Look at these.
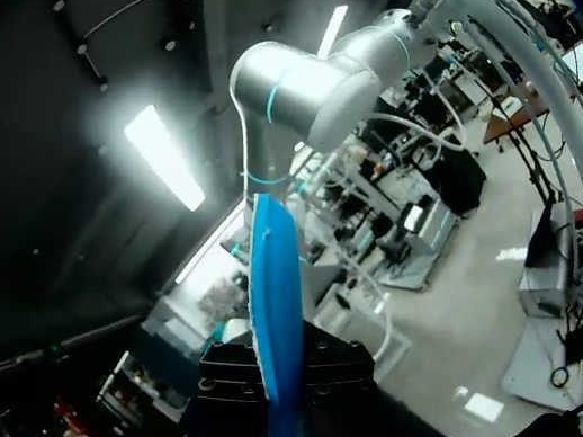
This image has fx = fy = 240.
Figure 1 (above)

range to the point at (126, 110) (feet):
6.2
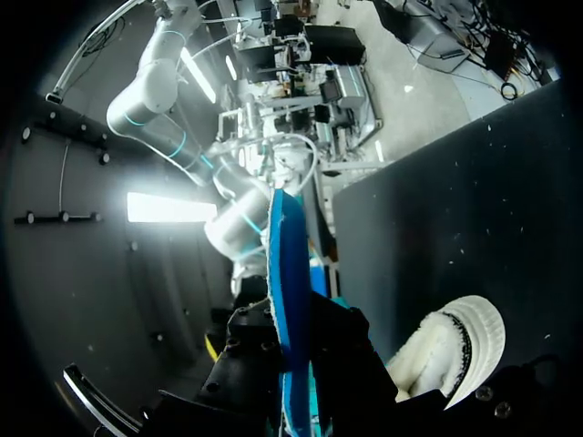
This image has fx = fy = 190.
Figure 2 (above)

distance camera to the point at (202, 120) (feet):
12.5
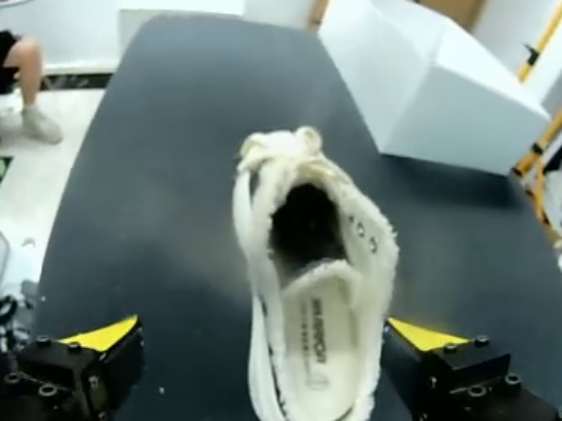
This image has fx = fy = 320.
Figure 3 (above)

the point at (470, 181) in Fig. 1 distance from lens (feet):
5.1
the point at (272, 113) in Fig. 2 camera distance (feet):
5.9
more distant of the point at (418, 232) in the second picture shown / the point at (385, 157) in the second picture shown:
point at (385, 157) in the second picture shown
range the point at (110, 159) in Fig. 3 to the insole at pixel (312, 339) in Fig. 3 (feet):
0.8
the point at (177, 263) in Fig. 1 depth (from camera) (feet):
16.4
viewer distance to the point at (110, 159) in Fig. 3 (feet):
1.0
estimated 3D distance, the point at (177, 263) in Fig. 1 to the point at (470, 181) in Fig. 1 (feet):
18.2
